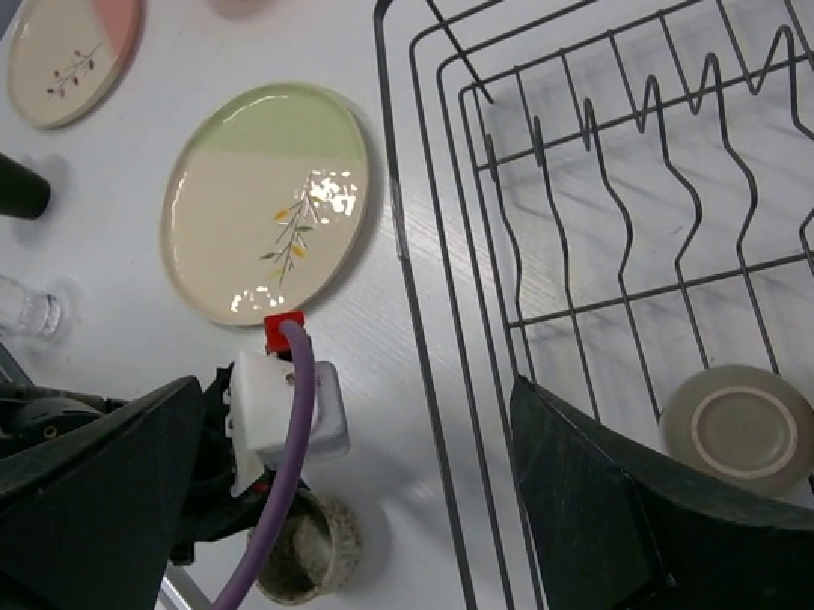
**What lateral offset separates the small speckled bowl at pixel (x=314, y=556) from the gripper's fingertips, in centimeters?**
That's 3.7 cm left.

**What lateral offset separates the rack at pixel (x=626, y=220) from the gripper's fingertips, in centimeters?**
That's 15.8 cm right.

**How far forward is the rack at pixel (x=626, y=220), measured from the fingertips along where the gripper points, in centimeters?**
About 19.9 cm along the axis.

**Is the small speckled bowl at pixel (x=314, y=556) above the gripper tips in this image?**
No.

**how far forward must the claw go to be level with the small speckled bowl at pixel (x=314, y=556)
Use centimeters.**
I'd say 5.4 cm.

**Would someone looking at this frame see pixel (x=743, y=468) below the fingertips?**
Yes.

